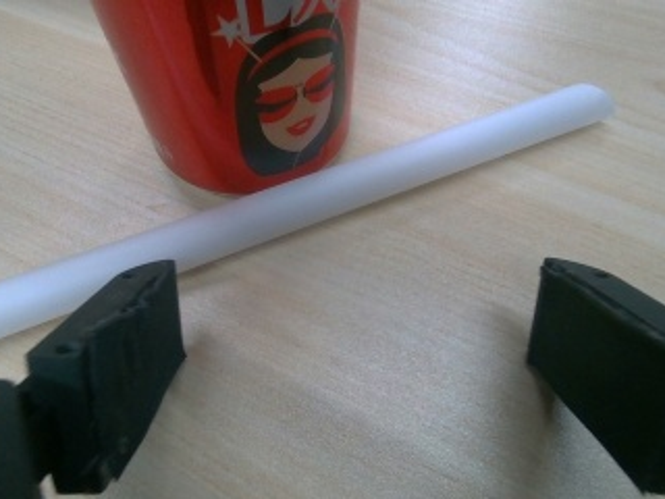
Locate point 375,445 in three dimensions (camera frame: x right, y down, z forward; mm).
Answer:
(9, 40, 93)

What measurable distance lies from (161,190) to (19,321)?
0.05m

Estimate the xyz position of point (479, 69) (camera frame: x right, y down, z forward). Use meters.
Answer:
(0.048, -0.059, 0.149)

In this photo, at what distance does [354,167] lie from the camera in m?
0.12

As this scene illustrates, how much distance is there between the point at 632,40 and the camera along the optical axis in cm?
15.9

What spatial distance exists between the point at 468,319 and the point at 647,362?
0.146ft

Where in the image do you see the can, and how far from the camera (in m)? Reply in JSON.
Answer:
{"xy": [231, 88], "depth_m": 0.087}

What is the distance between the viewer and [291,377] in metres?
0.10

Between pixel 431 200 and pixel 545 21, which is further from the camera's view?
pixel 545 21

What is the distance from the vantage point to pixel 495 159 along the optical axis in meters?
0.13

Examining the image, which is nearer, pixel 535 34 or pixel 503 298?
pixel 503 298

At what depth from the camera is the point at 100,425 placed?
61mm

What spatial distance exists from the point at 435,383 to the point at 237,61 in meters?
0.08

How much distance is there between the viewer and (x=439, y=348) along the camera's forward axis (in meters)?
0.10

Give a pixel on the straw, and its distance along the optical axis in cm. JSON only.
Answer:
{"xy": [271, 215], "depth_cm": 11.2}

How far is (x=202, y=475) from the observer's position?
8.8 centimetres

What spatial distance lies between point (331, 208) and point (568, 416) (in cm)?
7.1

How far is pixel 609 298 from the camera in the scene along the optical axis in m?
0.07
